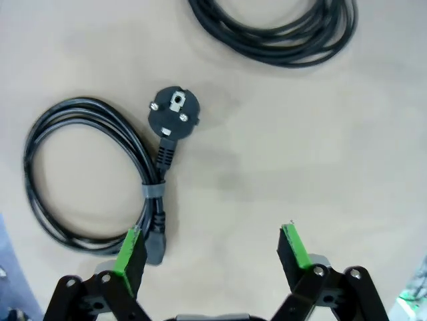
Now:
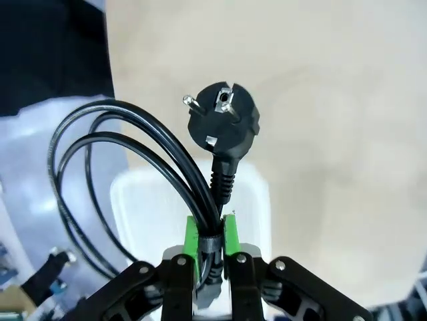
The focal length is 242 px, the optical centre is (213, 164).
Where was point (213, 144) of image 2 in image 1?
moved
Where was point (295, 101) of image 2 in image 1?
[216, 313]
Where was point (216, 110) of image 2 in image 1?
moved
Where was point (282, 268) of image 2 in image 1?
on the gripper
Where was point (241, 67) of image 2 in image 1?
[153, 276]
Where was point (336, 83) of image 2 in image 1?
[271, 300]
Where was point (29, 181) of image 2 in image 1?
out of view
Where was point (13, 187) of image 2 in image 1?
out of view
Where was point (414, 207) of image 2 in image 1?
out of view
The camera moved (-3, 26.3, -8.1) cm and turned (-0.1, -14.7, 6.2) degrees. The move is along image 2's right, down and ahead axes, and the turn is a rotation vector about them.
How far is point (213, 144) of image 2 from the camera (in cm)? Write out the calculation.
Same point in image 1: it moved, so can't triangulate
Depth by eye ~ 13.4 cm
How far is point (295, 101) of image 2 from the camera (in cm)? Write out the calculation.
Same point in image 1: (216, 313)
Lens distortion: too large to triangulate
Depth by eye ~ 32.6 cm
